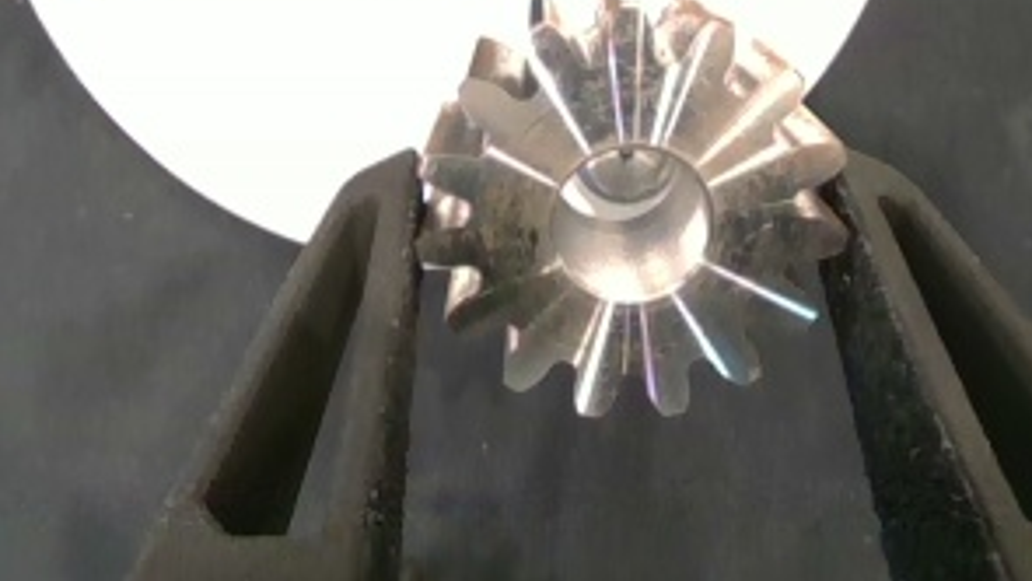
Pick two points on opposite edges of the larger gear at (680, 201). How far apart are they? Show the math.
Real span ≈ 3.7 cm
Edges: (432, 201), (820, 201)
Span in the image = 820 - 432 = 388 px
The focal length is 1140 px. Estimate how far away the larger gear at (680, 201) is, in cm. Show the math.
Depth = focal length · real span / span in the image = 1140 · 3.7 / 388 = 10.9 cm
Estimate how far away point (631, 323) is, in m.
0.110
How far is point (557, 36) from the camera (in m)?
0.107
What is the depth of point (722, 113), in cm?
10.4
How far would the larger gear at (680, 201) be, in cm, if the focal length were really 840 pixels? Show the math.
Depth = focal length · real span / span in the image = 840 · 3.7 / 388 = 8.0 cm
